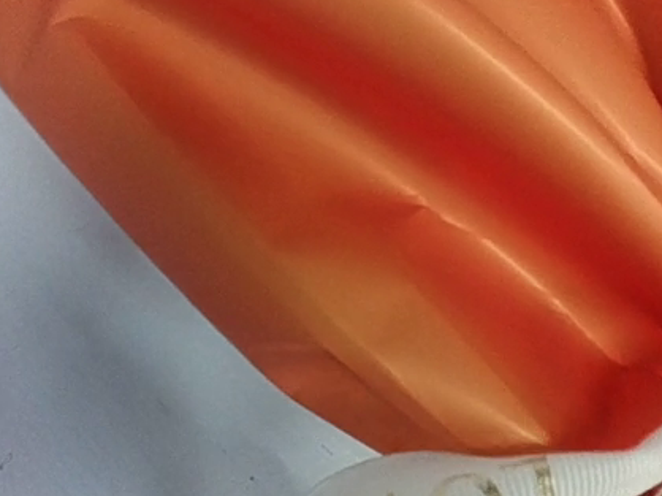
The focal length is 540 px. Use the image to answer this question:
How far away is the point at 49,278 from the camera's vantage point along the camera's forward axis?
0.448ft

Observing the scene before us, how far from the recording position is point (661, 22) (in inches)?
3.18

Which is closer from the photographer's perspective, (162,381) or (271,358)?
(271,358)

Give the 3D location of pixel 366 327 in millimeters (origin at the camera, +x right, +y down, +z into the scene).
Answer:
(5, 10, 70)

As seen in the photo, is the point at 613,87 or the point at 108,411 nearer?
the point at 613,87

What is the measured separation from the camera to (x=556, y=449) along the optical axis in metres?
0.069

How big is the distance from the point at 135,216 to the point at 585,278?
0.068 meters

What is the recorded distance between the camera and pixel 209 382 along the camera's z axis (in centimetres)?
13.0

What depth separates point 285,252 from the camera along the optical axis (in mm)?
71

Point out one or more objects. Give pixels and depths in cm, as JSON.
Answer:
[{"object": "paper", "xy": [410, 224], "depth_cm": 7.0}]

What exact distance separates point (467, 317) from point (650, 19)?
0.219 feet

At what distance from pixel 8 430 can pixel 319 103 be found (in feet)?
0.429

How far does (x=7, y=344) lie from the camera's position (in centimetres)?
13.4

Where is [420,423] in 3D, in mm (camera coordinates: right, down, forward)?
(13, 25, 73)

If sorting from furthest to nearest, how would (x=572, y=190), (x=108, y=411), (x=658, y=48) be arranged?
(x=108, y=411) → (x=658, y=48) → (x=572, y=190)

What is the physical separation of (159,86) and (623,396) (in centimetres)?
8.1

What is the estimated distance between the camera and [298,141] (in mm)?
69

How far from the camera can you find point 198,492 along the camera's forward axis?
0.125m
